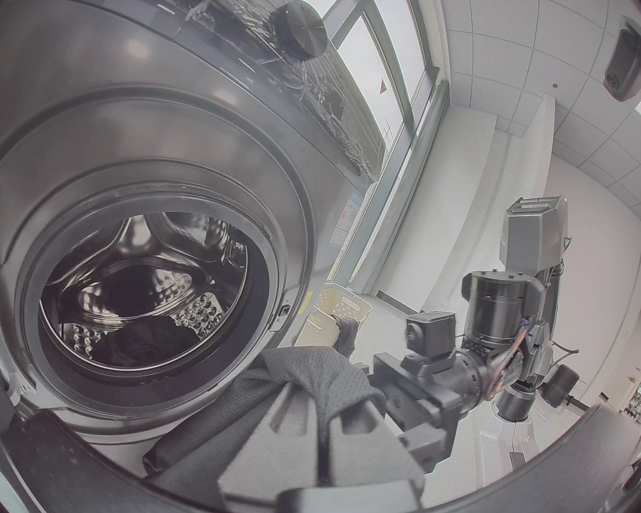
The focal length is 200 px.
Quick one: the point at (220, 275) nearer the lens than the point at (393, 286)?
Answer:
yes
The point at (399, 317) is how far from the camera? Tell me briefly.
Answer:
The point at (399, 317) sits 1.97 m from the camera.
How much distance separates the camera from the point at (388, 172)? Answer in a sentence.
Answer:
The distance from the camera to the point at (388, 172) is 1.80 m.
Checking: how far is the point at (388, 172) from the point at (220, 275)? Answer in a sentence.
Answer:
Going straight from the point at (388, 172) to the point at (220, 275) covers 1.81 m.
Which of these is closer to the viewer: the point at (449, 338) or the point at (425, 280)? Answer in a sentence.
Answer:
In the comparison between the point at (449, 338) and the point at (425, 280), the closer to the camera is the point at (449, 338).
